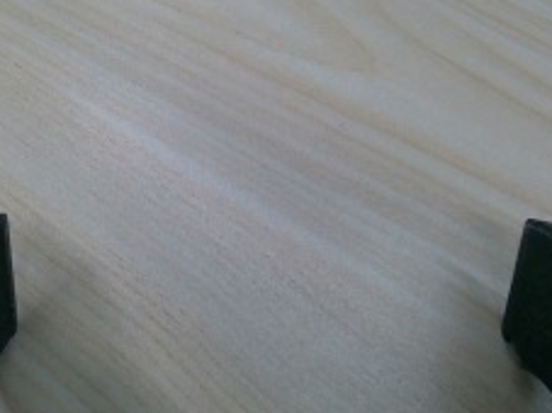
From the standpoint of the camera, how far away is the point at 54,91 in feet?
0.387

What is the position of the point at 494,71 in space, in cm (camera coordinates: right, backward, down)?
(5.1, -13.3, -3.2)

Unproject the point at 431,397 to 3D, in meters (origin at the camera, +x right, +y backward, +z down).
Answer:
(0.027, -0.099, 0.034)

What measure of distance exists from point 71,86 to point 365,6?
77 mm

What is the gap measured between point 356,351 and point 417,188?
1.49 inches

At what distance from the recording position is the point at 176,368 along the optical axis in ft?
0.313

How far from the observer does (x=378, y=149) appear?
12.0 centimetres

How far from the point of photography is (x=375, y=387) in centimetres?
9.8

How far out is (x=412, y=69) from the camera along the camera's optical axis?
13.1 cm

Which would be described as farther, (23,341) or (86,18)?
(86,18)

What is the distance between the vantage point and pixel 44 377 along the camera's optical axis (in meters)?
0.092

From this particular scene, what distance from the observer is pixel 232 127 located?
0.119 metres

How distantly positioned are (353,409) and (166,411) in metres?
0.033

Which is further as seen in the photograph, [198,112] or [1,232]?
[198,112]

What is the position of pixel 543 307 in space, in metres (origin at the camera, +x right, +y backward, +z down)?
(0.039, -0.084, 0.015)

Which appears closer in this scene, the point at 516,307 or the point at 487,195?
the point at 516,307

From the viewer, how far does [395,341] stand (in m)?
0.102

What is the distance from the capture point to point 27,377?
9.1 centimetres

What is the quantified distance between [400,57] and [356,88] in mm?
15

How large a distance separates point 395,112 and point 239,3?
0.049 metres
